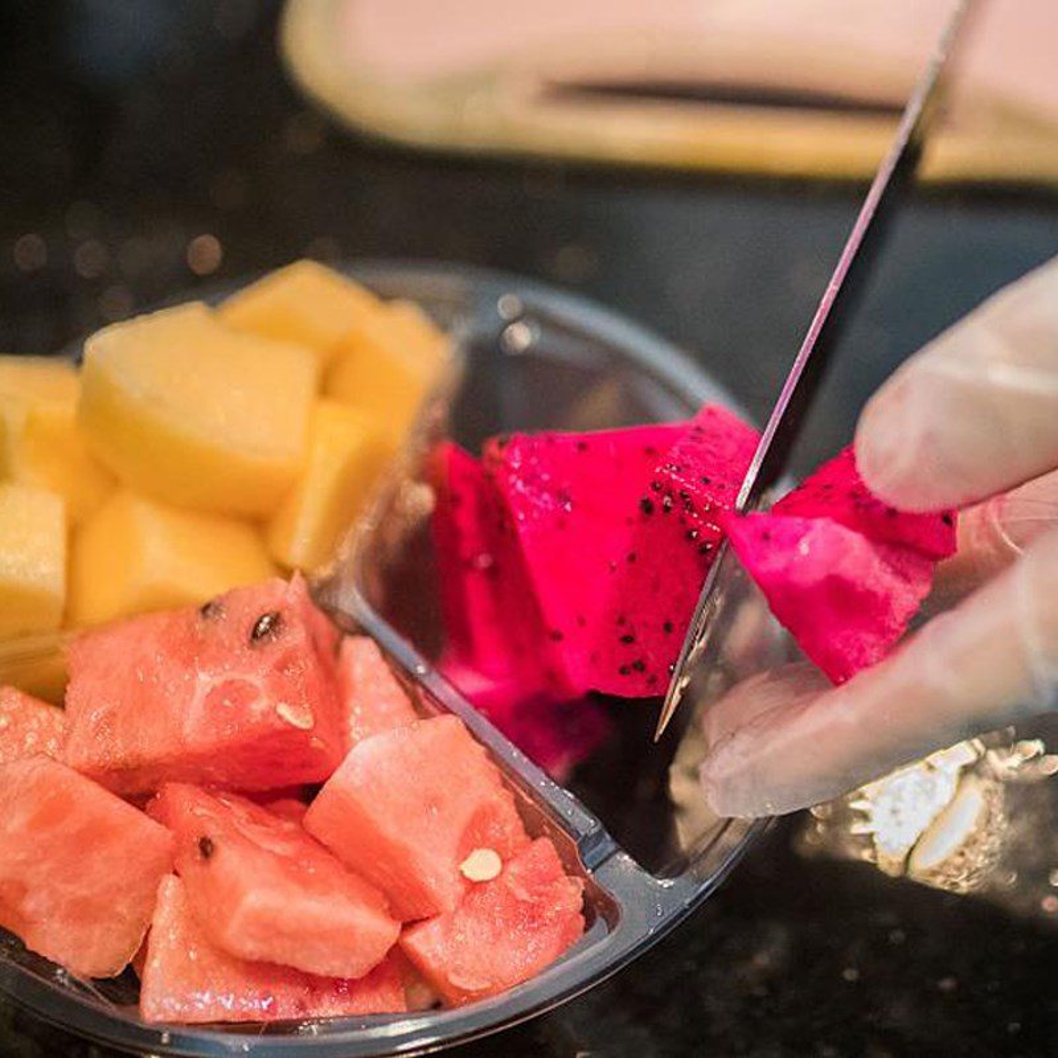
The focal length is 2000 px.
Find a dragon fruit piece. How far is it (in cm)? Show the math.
Pixel: (668, 556)
Opposite edges: (615, 693), (726, 410)
Size in pixels = sqrt((726 - 615)**2 + (693 - 410)**2) = 304 px
Physical size ~ 5.2 cm
Depth = focal length * physical size / size in pixels = 2000 * 5.2 / 304 = 34.2 cm
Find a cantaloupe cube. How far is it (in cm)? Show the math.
Pixel: (199, 409)
Opposite edges: (85, 369), (304, 446)
Size in pixels = sqrt((304 - 85)**2 + (446 - 369)**2) = 232 px
Physical size ~ 4.3 cm
Depth = focal length * physical size / size in pixels = 2000 * 4.3 / 232 = 37.1 cm
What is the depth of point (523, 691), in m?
0.36
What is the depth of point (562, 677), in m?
0.35
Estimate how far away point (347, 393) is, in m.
0.41
